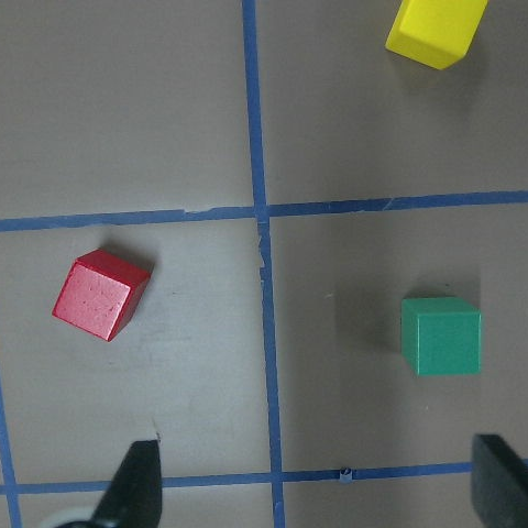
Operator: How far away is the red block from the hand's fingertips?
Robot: 25.7 cm
